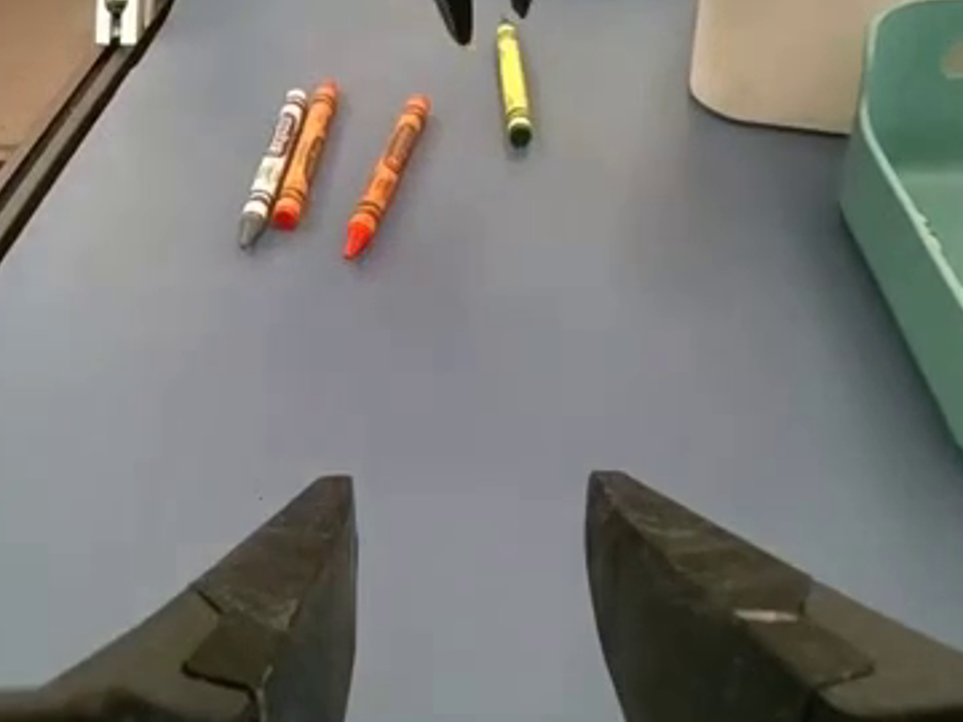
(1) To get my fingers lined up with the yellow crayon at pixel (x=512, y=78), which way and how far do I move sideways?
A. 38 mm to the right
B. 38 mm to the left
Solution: A
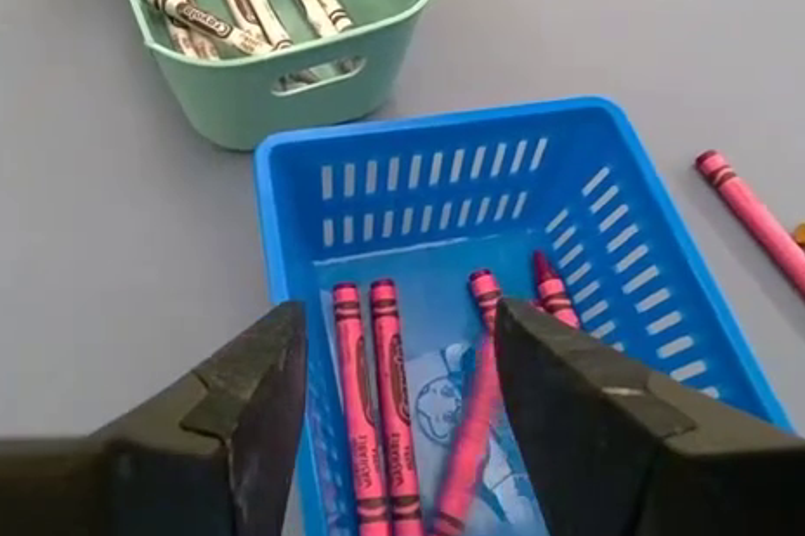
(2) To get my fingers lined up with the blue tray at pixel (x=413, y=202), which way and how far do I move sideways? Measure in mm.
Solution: 12 mm to the right
